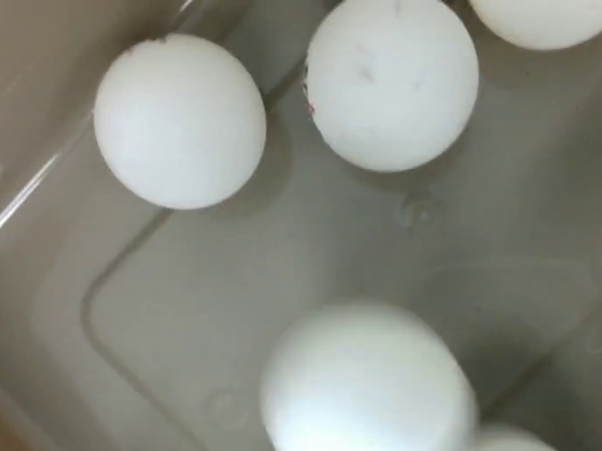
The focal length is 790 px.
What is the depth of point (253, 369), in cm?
21.3
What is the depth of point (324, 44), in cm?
17.3
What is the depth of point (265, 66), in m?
0.209
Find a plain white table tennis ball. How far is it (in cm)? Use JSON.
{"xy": [392, 80], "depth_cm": 17.0}
